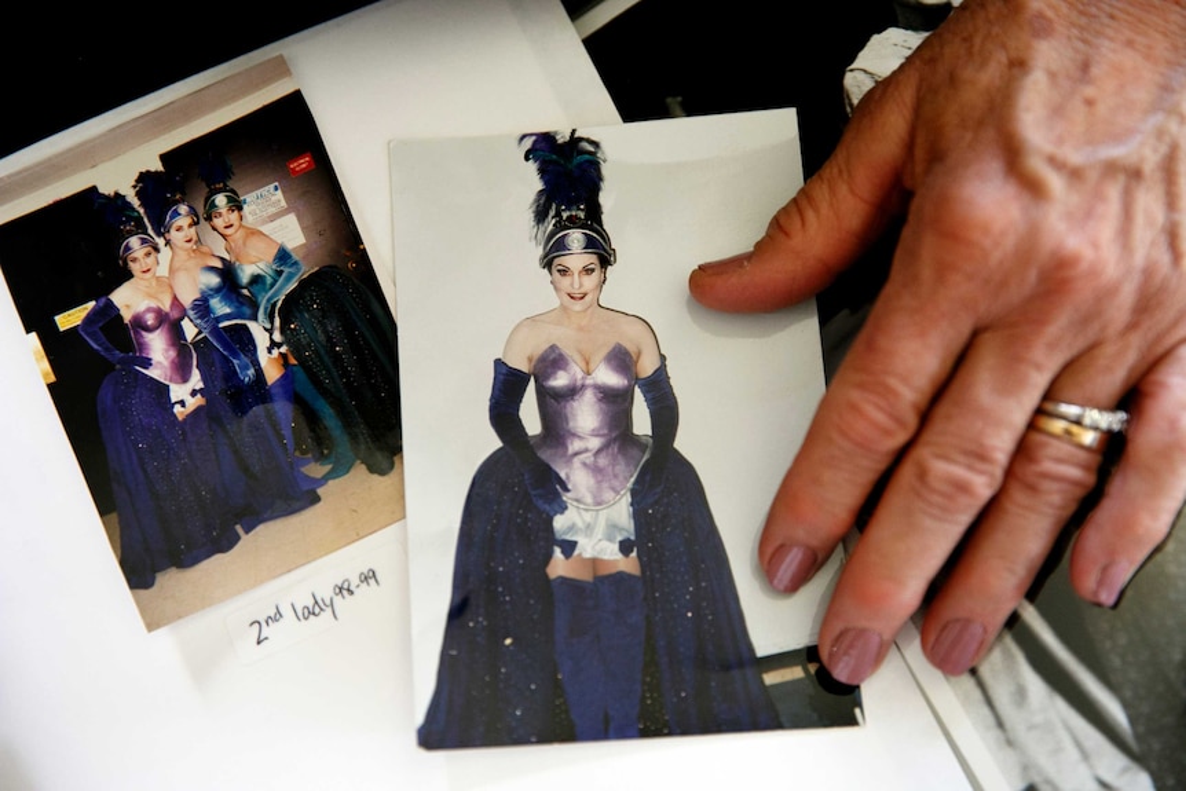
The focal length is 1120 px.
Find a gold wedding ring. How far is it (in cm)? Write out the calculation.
Location: (1087, 416)
Edge pixels: (1038, 405), (1127, 424)
Size in the image = √((1127 - 1038)² + (424 - 405)²) = 91 px
Real size ≈ 2.0 cm
Distance = focal length · real size / size in the image = 1120 · 2.0 / 91 = 24.6 cm
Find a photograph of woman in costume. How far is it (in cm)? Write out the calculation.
Location: (588, 526)
Edge pixels: (567, 138), (600, 736)
Size in the image = √((600 - 567)² + (736 - 138)²) = 599 px
Real size ≈ 14.5 cm
Distance = focal length · real size / size in the image = 1120 · 14.5 / 599 = 27.1 cm
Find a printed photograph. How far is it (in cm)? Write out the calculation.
Location: (600, 436)
Edge pixels: (578, 134), (622, 733)
Size in the image = √((622 - 578)² + (733 - 134)²) = 601 px
Real size ≈ 14.9 cm
Distance = focal length · real size / size in the image = 1120 · 14.9 / 601 = 27.8 cm
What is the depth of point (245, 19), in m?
0.306
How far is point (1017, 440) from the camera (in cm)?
25.0
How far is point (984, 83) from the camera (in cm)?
25.4
